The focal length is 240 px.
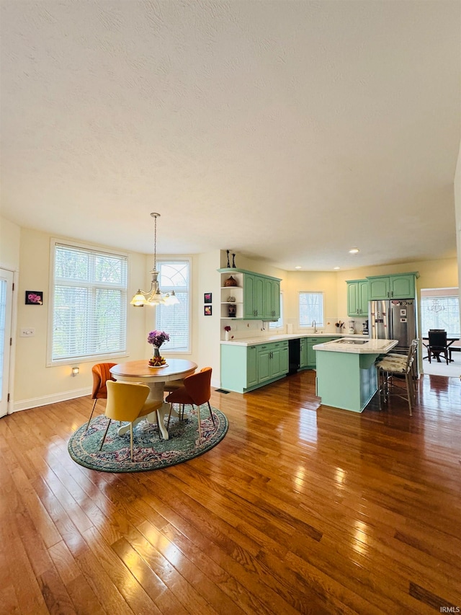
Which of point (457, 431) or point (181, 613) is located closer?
point (181, 613)

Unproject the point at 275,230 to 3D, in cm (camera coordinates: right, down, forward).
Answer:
(74, -126, 396)

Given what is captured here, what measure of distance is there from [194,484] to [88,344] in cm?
351

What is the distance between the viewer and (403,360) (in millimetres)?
4277

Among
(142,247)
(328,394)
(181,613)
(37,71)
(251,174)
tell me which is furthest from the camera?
(142,247)

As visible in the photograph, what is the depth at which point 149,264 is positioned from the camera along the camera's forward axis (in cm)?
551

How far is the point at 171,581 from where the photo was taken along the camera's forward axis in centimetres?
134

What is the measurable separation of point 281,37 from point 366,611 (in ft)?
9.44

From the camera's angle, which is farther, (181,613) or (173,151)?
(173,151)

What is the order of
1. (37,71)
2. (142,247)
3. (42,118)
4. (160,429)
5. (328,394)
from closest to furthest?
(37,71)
(42,118)
(160,429)
(328,394)
(142,247)

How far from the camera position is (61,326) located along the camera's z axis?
426cm

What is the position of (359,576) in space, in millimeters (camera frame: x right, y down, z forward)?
(721, 1506, 1358)

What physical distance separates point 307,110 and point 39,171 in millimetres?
2504

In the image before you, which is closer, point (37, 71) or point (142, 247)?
point (37, 71)

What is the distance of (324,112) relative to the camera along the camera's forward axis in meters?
1.66

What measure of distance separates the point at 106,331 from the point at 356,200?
4.75 m

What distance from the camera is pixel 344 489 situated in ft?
6.72

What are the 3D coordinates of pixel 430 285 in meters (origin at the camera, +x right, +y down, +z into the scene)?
(4.93, -0.55, 5.98)

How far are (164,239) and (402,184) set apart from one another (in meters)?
3.52

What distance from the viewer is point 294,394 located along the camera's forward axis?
461cm

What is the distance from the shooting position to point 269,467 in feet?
7.73

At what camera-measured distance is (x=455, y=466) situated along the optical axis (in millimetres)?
2375

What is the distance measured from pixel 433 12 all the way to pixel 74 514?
3.65 m
